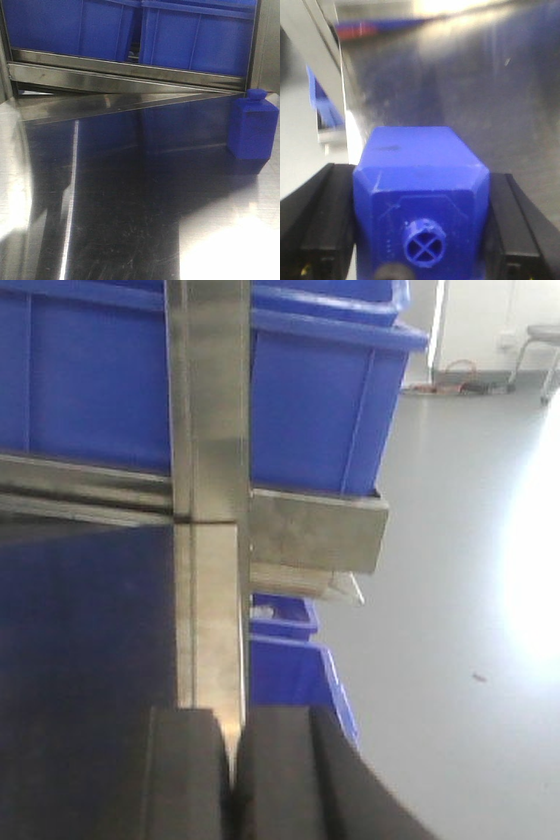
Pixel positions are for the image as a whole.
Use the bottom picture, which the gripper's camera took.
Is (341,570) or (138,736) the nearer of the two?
(138,736)

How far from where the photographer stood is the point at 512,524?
264.8cm

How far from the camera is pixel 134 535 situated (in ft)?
1.915

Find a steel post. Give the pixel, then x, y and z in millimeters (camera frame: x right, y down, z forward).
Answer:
(207, 407), at (-55, -117, 550)

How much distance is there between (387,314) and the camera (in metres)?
0.601

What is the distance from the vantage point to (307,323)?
0.585m

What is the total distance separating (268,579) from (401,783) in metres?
0.883

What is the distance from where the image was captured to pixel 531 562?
2.363 metres

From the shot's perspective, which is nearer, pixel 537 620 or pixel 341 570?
pixel 341 570

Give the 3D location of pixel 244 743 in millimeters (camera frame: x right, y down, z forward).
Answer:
(-5, 26, 103)

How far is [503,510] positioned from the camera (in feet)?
9.085

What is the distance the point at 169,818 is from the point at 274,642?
1069 mm

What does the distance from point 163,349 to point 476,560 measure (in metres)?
1.917

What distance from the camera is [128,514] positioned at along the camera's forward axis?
2.020 feet

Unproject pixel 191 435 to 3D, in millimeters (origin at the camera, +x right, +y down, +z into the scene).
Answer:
(-69, -98, 561)

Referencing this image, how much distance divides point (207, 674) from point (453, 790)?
113.5 centimetres

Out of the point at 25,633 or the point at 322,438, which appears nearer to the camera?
the point at 25,633

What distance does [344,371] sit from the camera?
2.016ft
